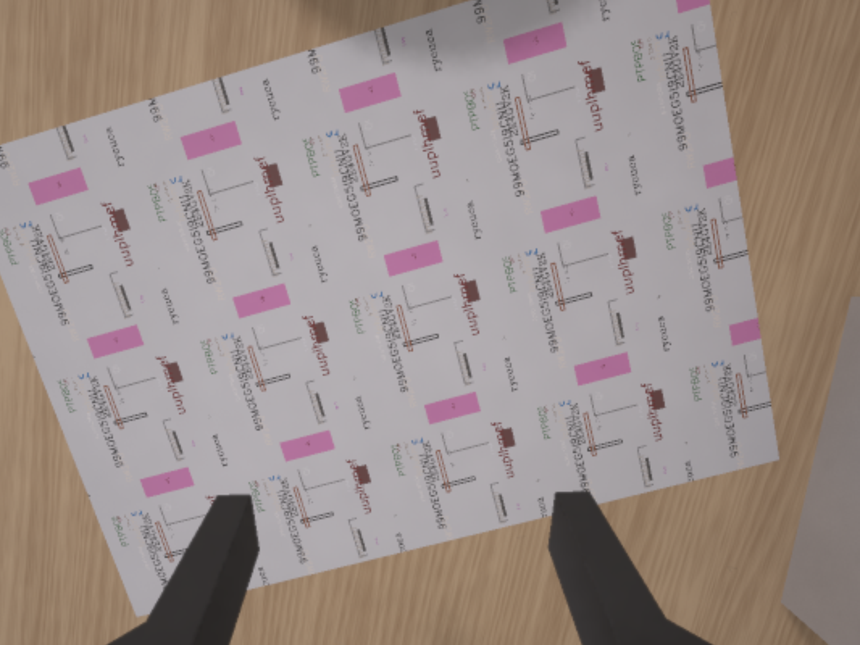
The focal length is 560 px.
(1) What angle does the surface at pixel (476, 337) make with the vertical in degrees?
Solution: 90 degrees
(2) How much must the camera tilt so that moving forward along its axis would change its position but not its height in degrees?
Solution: 84 degrees
